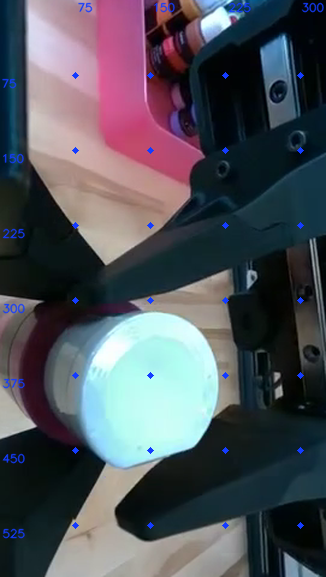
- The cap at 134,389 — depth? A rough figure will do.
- roughly 6 cm
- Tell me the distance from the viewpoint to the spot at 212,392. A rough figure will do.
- roughly 7 cm
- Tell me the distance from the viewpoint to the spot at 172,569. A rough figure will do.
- roughly 38 cm
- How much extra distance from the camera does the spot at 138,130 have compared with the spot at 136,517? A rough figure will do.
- roughly 29 cm
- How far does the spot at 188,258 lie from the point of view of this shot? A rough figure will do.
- roughly 8 cm
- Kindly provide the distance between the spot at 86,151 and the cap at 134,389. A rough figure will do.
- roughly 35 cm
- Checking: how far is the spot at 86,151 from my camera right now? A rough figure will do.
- roughly 38 cm
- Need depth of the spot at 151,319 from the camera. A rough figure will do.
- roughly 6 cm
